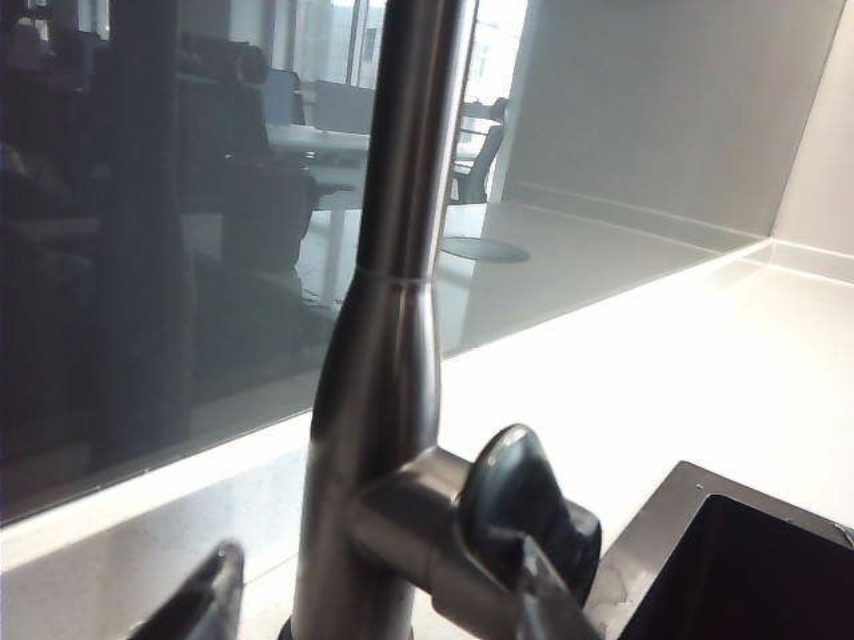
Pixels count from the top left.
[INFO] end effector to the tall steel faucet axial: 5.1 centimeters.
